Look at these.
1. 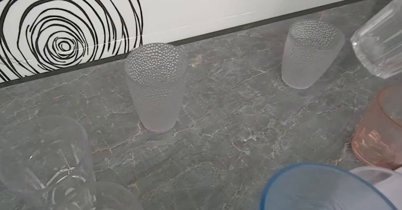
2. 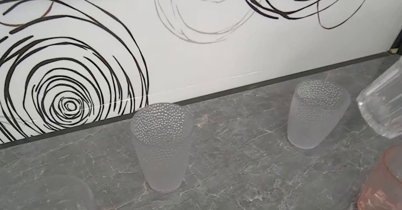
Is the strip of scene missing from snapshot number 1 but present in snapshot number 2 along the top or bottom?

top

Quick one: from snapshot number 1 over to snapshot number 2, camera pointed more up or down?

up

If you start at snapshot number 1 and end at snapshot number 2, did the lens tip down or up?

up

